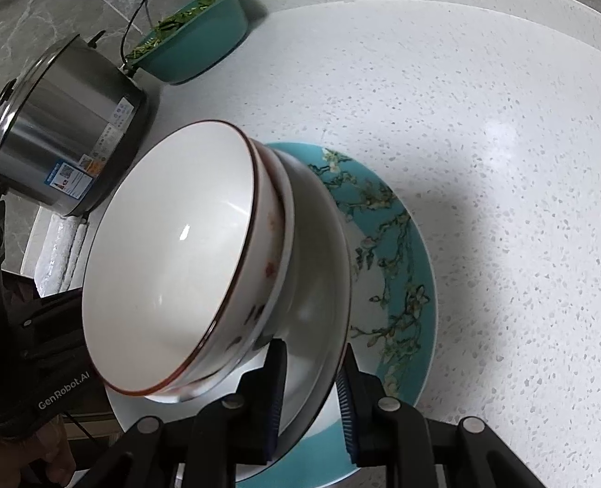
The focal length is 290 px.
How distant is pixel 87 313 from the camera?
110mm

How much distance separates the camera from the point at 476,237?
0.14 m

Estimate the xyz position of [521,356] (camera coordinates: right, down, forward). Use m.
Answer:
(0.123, 0.058, 0.112)

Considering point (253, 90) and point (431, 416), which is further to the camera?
point (253, 90)

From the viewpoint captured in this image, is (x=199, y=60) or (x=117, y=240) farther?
(x=199, y=60)

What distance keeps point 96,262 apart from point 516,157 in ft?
0.88

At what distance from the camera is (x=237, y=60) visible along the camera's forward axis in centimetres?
31.5

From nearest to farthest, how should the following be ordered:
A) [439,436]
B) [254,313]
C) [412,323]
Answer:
[439,436] → [254,313] → [412,323]

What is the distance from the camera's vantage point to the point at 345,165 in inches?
5.57

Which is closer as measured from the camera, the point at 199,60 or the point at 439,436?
the point at 439,436

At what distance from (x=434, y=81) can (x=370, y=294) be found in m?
0.19

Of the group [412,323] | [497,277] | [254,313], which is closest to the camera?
[254,313]

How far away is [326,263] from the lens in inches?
4.01

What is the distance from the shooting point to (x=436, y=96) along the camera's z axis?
186mm

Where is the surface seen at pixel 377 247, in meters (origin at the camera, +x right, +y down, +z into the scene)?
(0.038, 0.001, 0.138)

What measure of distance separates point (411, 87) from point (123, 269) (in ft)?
0.80

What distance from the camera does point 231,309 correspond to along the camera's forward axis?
0.263 feet

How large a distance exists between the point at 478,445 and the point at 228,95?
1.150 feet

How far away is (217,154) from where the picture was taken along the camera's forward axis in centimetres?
12.1

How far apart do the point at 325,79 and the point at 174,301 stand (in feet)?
0.75

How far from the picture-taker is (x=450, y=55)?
19.6 cm

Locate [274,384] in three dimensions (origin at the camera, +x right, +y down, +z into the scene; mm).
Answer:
(-9, 46, 84)
